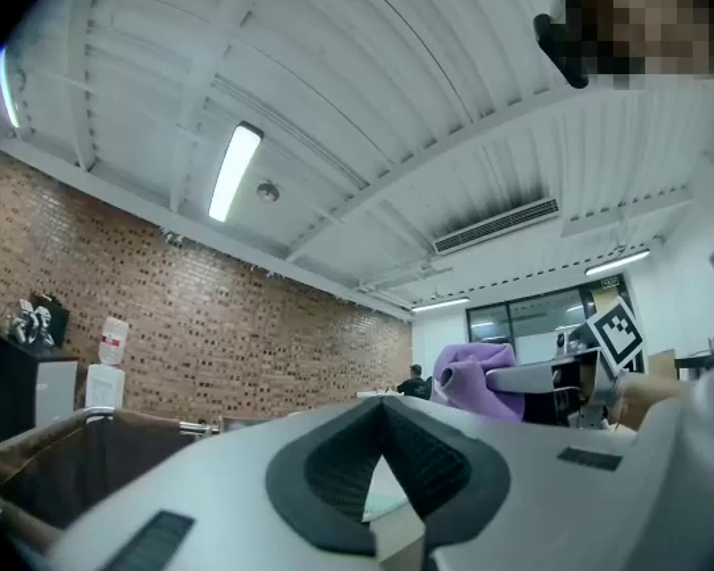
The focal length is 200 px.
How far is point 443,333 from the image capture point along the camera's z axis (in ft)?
18.29

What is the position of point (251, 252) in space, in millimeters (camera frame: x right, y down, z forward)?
(-1915, -601, 3453)

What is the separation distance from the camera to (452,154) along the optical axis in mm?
1586

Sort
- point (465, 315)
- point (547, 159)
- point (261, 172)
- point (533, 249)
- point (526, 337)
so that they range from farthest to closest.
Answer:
point (465, 315) > point (526, 337) > point (533, 249) > point (261, 172) > point (547, 159)

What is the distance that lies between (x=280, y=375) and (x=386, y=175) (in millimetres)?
3494

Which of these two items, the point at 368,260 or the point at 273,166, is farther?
the point at 368,260

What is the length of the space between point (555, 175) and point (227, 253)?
5019mm

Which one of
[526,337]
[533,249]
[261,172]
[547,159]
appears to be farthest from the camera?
[526,337]

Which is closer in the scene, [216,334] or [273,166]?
[273,166]

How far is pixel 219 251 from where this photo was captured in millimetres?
3101

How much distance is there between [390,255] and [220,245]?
296.2 cm

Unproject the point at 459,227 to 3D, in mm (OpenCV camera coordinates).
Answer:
(1590, -947, 2849)

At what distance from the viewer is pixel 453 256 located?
2.89m

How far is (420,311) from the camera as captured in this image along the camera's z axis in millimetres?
6288

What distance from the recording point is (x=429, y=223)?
288.4cm

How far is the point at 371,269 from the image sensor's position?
4324 millimetres

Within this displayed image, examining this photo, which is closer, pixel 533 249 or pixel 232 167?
pixel 232 167

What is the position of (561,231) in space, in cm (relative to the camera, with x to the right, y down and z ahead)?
(288.2, -84.0, 195.7)

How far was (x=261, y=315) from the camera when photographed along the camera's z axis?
131.54 inches

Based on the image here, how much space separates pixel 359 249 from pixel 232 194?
7.444ft

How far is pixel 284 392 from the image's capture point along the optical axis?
3.23 meters

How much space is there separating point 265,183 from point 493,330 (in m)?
5.97

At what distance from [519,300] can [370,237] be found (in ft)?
14.80
